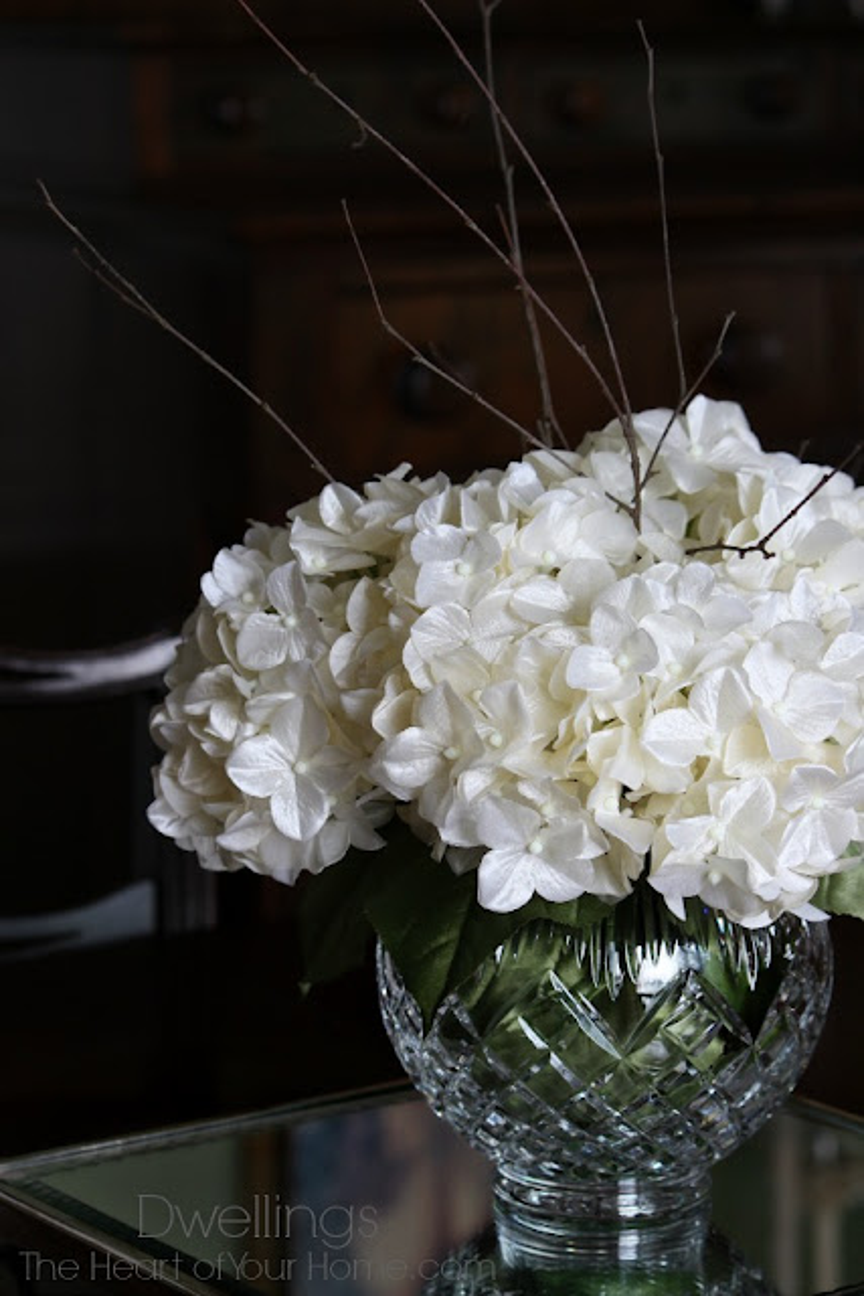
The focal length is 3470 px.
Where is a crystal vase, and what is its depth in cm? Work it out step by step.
Location: (618, 1064)
Opposite edges: (452, 1124), (828, 983)
Size in pixels = √((828 − 452)² + (1124 − 983)²) = 402 px
Actual size ≈ 15.7 cm
Distance = focal length × actual size / size in pixels = 3470 × 15.7 / 402 = 135.5 cm
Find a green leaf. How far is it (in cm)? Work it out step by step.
Location: (448, 924)
Opposite edges: (371, 922), (606, 914)
Size in pixels = √((606 − 371)² + (922 − 914)²) = 235 px
Actual size ≈ 8.7 cm
Distance = focal length × actual size / size in pixels = 3470 × 8.7 / 235 = 128.5 cm
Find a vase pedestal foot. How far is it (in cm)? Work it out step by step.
Location: (601, 1220)
Opposite edges: (496, 1220), (709, 1218)
Size in pixels = √((709 − 496)² + (1220 − 1218)²) = 213 px
Actual size ≈ 8.5 cm
Distance = focal length × actual size / size in pixels = 3470 × 8.5 / 213 = 138.5 cm
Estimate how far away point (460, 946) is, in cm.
128.5
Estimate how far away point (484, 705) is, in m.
1.235
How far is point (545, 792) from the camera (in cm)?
123.6
